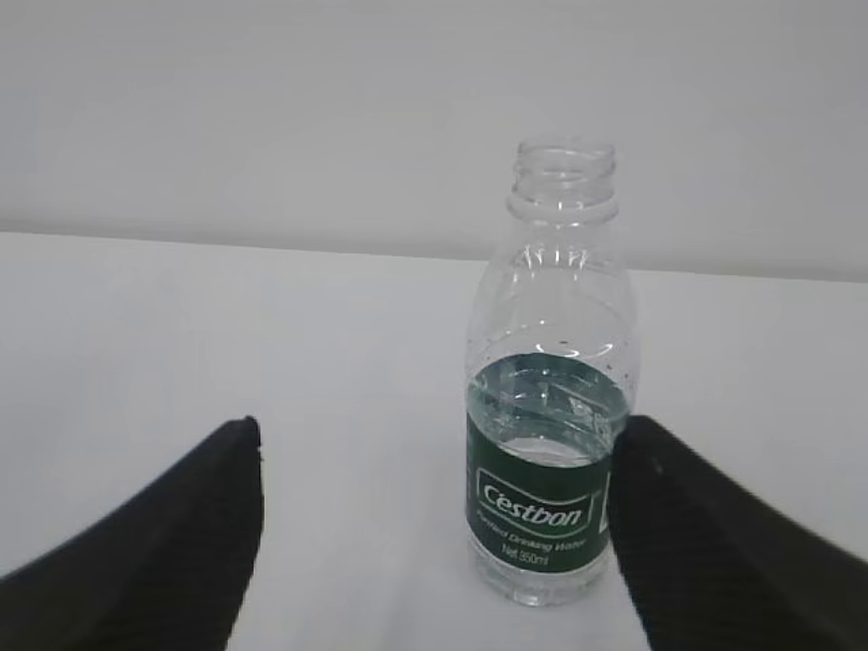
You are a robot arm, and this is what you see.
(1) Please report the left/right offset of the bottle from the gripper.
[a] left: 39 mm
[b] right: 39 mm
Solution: [b] right: 39 mm
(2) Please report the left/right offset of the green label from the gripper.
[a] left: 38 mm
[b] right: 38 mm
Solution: [b] right: 38 mm
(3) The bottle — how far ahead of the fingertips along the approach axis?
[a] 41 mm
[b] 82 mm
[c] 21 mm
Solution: [b] 82 mm
